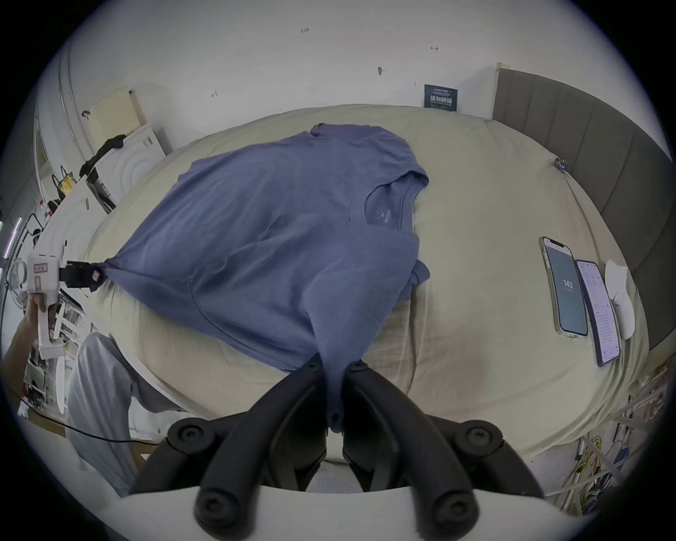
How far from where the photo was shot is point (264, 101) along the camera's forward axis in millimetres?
826

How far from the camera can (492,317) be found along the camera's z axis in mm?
152

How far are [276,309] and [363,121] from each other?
0.58 metres

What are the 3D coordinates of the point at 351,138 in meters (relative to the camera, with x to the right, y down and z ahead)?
(0.029, -0.279, 0.363)

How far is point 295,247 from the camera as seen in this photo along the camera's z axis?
0.705 ft

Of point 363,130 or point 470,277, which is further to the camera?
point 363,130

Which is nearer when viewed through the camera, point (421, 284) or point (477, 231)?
point (421, 284)

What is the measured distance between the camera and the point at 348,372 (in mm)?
85

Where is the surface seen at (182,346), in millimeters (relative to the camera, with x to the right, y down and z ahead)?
(-182, 89, 175)

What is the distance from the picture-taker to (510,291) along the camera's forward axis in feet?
0.53

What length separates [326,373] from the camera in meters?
0.09

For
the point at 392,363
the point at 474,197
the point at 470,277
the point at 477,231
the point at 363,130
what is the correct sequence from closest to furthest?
the point at 392,363 < the point at 470,277 < the point at 477,231 < the point at 474,197 < the point at 363,130

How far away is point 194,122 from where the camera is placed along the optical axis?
910 mm

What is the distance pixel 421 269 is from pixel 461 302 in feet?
0.17

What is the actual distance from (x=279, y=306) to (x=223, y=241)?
0.455ft

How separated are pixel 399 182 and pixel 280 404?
292mm

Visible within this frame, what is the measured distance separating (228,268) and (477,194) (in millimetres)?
361

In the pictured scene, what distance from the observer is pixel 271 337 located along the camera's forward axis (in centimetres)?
16.6

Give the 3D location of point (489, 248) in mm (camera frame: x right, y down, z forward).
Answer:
(180, -27, 194)

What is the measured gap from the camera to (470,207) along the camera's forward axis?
0.760 ft

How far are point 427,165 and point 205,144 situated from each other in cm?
99.4

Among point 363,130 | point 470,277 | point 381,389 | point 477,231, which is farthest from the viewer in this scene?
point 363,130

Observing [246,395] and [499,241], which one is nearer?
[246,395]
